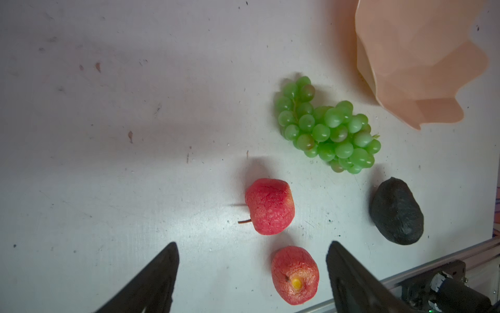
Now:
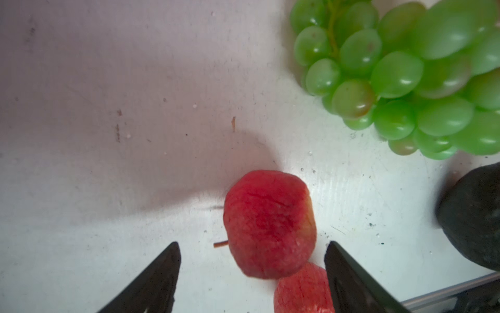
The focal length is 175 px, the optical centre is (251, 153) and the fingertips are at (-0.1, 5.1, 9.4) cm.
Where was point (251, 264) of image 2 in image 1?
[263, 222]
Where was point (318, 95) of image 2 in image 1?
[290, 140]
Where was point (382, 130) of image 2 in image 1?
[322, 156]
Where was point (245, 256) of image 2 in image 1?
[258, 219]
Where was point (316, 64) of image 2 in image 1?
[289, 126]
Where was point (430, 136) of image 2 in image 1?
[342, 159]
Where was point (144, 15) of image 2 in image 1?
[208, 103]
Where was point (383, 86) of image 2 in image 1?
[317, 137]
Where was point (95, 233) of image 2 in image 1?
[163, 219]
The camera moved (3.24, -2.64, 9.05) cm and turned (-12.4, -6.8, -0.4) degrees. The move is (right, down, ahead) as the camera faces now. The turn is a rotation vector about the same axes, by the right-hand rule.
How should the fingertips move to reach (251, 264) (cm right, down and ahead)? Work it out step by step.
Match in image 1: (263, 222)
Lens distortion: small
Without the rotation = (263, 222) rotated by (12.4, 6.8, 0.4) degrees = (283, 182)
Disparity in y = 182 - 264 = -82 px
Pixels from centre = 182 - 153 = 29 px
Depth = (focal length * move down - pixels from centre * move ahead) / disparity = (175 * (-2.64) - 29 * 9.05) / (-82) = (-462 - 262.45) / (-82) = -724.45 / (-82) = 8.8 cm
Right of the camera ~ 0.0 cm
Down from the camera ~ 5.2 cm
From the fingertips = (right, down, depth) - fingertips = (0.0, 5.2, 8.8) - (-0.1, 5.1, 9.4) = (0.1, 0.1, -0.6) cm
Would closing now pinch that exact spot? yes
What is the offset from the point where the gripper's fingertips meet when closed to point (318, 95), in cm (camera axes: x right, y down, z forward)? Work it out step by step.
Match in image 1: (290, 140)
Lens distortion: small
Without the rotation = (290, 140) rotated by (12.4, 6.8, 0.4) degrees = (315, 100)
Disparity in y = 100 - 95 = 5 px, too small to triangulate
Estimated depth ~ 9.4 cm
Right of the camera ~ 3.6 cm
Down from the camera ~ -2.9 cm
From the fingertips = (right, down, depth) - fingertips = (3.6, -2.9, 9.4) - (-0.1, 5.1, 9.4) = (3.7, -8.0, 0.0) cm
Would closing now pinch that exact spot? no
